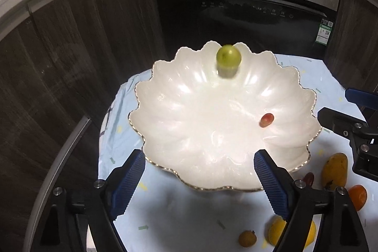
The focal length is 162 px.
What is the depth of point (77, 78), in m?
0.32
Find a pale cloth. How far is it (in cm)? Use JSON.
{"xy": [175, 223], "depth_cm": 16.7}
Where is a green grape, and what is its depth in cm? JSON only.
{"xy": [228, 56], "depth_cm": 28.1}
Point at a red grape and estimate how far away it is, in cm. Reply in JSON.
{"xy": [267, 119], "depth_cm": 24.3}
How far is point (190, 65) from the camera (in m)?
0.30
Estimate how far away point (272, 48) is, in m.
0.47
